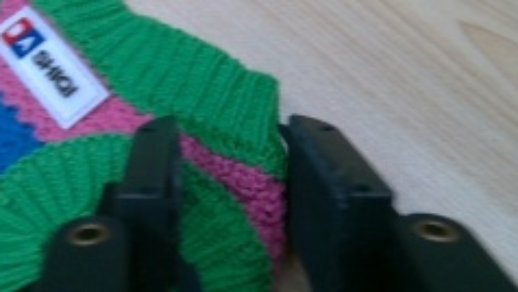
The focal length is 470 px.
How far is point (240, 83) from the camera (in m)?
0.103
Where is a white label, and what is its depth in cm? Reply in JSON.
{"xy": [51, 70], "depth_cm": 12.4}
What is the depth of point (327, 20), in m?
0.134
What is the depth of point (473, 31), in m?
0.129
